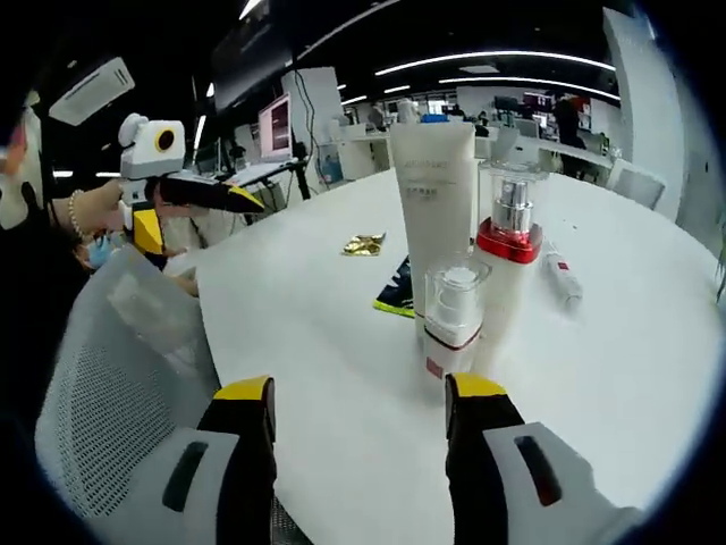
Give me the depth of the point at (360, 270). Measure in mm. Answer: About 348 mm from the camera.
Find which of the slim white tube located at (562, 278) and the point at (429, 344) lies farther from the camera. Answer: It's the slim white tube located at (562, 278).
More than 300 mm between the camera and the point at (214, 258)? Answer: yes
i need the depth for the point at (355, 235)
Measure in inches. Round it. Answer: Around 18 in.
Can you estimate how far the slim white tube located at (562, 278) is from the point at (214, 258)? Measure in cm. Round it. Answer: Looks like 66 cm.
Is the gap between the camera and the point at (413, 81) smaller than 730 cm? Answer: yes
